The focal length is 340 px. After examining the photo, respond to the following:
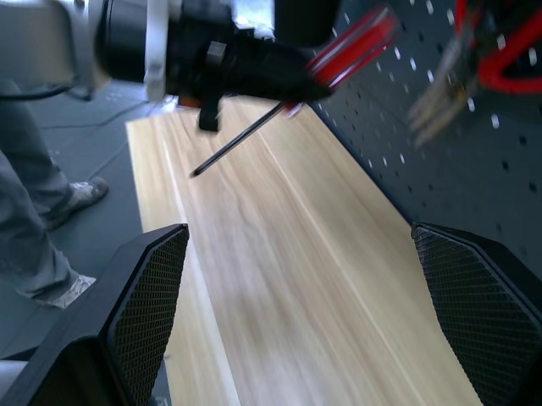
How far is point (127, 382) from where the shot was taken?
0.062 meters

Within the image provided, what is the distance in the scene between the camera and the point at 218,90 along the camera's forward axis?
0.628ft

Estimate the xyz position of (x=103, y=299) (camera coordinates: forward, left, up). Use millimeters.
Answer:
(63, 31, -19)

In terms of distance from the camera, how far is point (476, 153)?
254mm

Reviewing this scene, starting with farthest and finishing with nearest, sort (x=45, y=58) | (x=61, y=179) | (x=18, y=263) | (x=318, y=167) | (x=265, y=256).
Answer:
(x=61, y=179), (x=18, y=263), (x=318, y=167), (x=265, y=256), (x=45, y=58)

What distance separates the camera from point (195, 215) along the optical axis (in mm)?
404

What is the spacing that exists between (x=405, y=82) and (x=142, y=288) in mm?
309

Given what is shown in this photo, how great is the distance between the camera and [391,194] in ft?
1.289

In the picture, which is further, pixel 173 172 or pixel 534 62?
pixel 173 172

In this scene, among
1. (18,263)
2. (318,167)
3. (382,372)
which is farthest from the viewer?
(18,263)

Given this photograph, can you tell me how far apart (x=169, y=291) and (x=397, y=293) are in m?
0.292

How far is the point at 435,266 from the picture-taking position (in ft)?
0.301

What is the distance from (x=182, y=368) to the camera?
297mm

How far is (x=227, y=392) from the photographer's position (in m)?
0.282

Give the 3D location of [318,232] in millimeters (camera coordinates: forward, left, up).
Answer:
(377, -59, -33)

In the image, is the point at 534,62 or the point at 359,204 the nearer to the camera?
the point at 534,62

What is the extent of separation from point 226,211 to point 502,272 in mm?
351

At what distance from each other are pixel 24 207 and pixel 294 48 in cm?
93.1

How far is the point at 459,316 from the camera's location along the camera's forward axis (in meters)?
0.080

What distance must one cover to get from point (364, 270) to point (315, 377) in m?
0.116

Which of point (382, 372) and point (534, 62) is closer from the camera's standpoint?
point (534, 62)

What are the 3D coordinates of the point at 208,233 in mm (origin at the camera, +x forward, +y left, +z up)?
(386, 67, -35)

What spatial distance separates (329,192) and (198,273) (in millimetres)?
184
